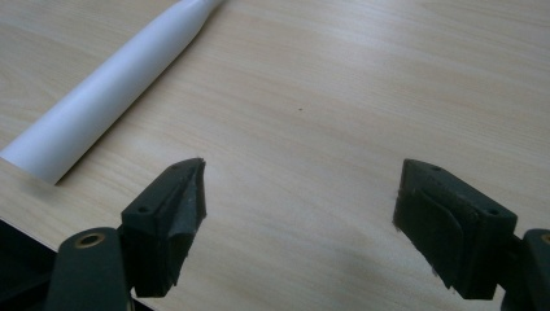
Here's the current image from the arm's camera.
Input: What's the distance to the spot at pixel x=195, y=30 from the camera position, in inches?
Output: 7.6 in
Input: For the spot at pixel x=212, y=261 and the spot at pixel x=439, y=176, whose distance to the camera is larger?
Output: the spot at pixel x=212, y=261
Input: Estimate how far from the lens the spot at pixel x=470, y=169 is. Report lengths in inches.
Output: 5.7 in
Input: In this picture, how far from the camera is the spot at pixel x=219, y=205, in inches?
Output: 5.5 in
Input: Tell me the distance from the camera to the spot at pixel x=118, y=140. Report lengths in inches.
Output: 6.3 in
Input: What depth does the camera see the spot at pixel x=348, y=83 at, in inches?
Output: 7.0 in
